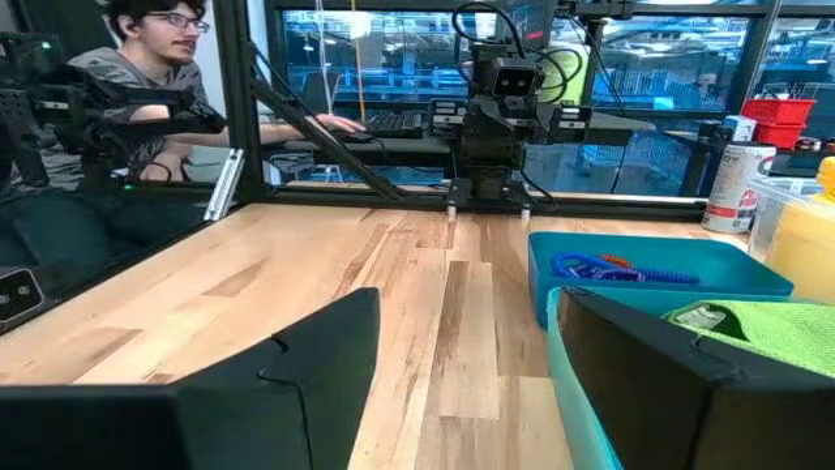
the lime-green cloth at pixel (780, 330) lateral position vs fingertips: 18.4 centimeters right.
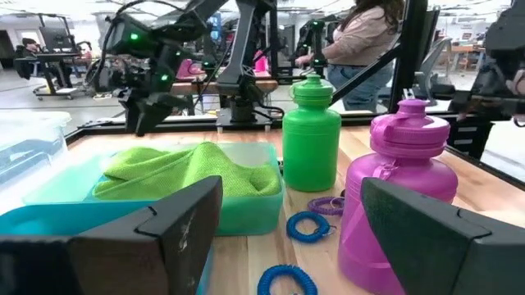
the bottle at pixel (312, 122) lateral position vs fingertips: 5.8 centimeters right.
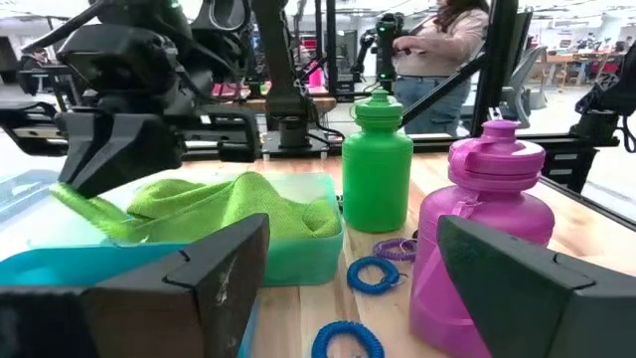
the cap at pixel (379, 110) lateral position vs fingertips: 5.8 centimeters right.
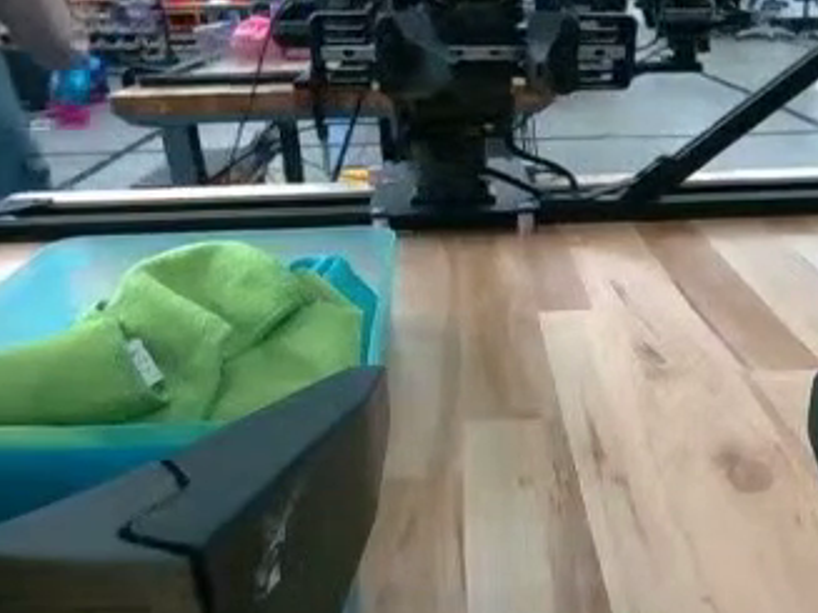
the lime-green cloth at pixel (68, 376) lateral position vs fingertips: 19.0 centimeters left.
